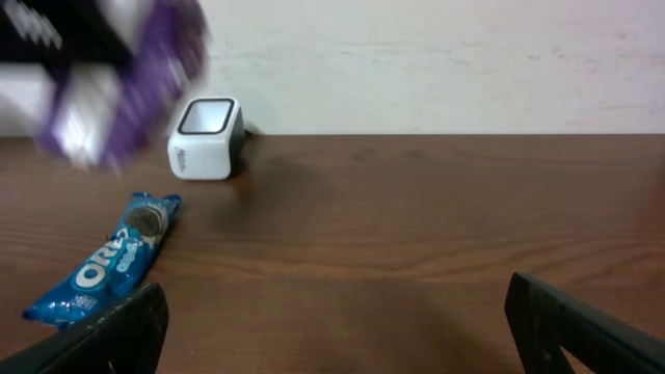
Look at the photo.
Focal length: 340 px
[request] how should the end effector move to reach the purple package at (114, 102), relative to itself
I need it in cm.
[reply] left by 13.5 centimeters, then up by 3.2 centimeters, then forward by 14.0 centimeters
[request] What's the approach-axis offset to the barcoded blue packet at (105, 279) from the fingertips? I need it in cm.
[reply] 15.8 centimeters
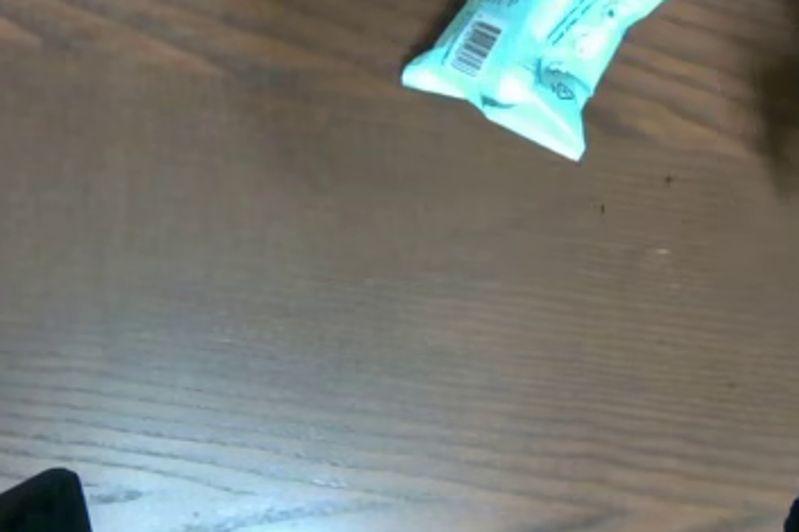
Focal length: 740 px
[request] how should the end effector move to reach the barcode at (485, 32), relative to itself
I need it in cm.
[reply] right by 2.2 centimeters, then up by 1.9 centimeters, then forward by 25.0 centimeters
